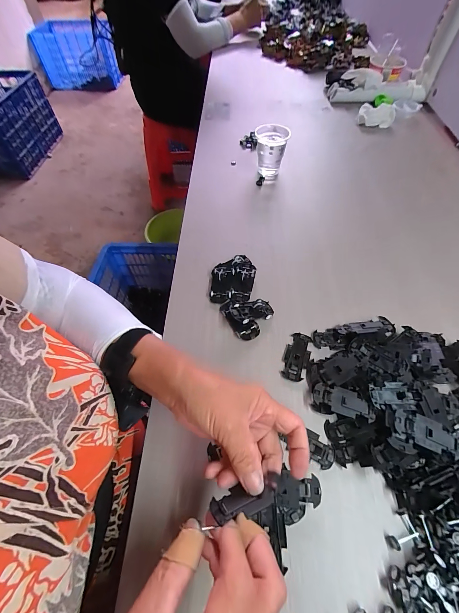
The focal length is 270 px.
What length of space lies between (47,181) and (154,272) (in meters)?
1.383

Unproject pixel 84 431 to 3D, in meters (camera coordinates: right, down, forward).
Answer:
(-0.119, 0.103, 0.225)

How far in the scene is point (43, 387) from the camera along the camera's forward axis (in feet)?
0.693

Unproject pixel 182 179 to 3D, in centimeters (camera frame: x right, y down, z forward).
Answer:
(-31.0, -83.8, 179.9)

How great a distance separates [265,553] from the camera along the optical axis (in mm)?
179

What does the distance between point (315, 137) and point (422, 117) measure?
0.280 m

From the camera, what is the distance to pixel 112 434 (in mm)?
250

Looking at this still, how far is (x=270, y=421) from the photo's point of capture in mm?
244

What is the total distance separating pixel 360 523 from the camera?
0.256 meters

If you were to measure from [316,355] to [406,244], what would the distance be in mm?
531

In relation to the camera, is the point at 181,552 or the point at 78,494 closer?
the point at 181,552

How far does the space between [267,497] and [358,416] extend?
13.7cm

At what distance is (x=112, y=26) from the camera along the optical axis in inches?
40.95

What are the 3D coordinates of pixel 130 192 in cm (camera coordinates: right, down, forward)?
(-63.4, -73.2, 174.8)

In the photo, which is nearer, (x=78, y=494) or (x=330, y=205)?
(x=78, y=494)

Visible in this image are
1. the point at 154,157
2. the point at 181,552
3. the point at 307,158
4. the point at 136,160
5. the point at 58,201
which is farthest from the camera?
the point at 136,160

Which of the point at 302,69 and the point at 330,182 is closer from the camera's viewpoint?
the point at 330,182

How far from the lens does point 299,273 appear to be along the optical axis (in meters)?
0.832

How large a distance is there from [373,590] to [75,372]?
0.319 m

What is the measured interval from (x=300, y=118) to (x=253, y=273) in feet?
1.501

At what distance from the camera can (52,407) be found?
0.207 meters

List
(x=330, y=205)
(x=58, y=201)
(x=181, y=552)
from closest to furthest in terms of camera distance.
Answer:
(x=181, y=552)
(x=330, y=205)
(x=58, y=201)

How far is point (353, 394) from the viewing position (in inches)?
11.96
